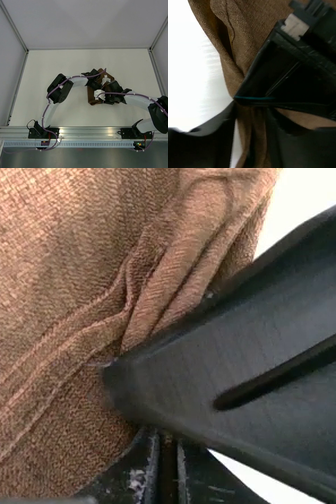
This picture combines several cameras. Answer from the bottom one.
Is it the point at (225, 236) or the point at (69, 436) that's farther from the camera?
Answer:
The point at (225, 236)
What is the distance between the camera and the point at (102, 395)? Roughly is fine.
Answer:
130 mm
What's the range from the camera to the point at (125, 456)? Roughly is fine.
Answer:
105 mm
